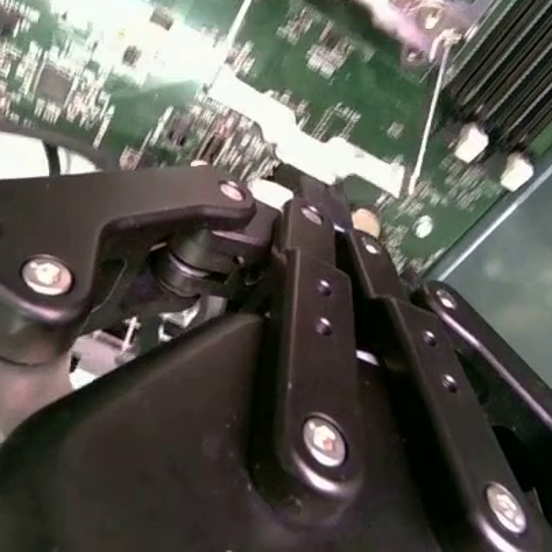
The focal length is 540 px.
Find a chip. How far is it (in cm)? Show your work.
Position in the image: (53, 87)
Endpoints: (39, 78), (70, 91)
Size in the image = sqrt((70 - 39)^2 + (91 - 78)^2) = 34 px
Physical size ≈ 1.2 cm
Distance from the camera = focal length * physical size / size in the image = 540 * 1.2 / 34 = 19.1 cm
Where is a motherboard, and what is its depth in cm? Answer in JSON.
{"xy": [244, 34], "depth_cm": 17.8}
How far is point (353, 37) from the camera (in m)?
0.177
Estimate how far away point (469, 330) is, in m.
0.112
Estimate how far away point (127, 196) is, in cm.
9.6
